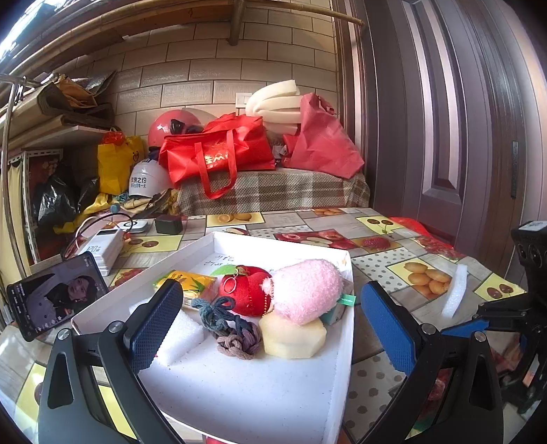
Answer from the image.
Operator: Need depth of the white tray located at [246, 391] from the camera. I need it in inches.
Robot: The depth is 5.5 inches.
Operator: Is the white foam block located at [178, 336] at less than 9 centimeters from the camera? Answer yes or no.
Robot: No
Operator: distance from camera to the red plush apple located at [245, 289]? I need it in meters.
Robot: 0.220 meters, roughly.
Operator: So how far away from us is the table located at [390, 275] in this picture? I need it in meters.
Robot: The table located at [390, 275] sits about 0.329 meters away.
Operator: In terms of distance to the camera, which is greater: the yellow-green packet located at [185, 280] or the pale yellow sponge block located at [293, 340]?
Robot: The yellow-green packet is the more distant one.
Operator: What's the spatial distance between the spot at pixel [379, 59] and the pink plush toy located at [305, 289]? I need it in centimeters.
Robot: About 102.2 centimeters, straight-line.
